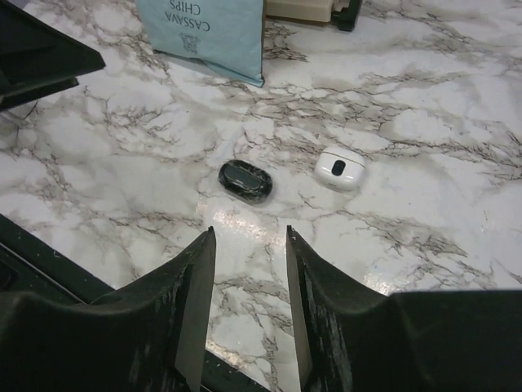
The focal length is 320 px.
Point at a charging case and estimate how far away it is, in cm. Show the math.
Location: (339, 167)
Opposite edges: (319, 158), (362, 178)
Size in pixels = sqrt((362 - 319)^2 + (178 - 158)^2) = 47 px
True size: about 5.2 cm
Distance = focal length * true size / size in pixels = 320 * 5.2 / 47 = 35.4 cm
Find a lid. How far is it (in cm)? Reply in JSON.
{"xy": [338, 151], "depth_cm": 36.1}
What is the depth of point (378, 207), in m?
0.354
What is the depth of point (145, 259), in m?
0.380
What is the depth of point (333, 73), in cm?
42.5
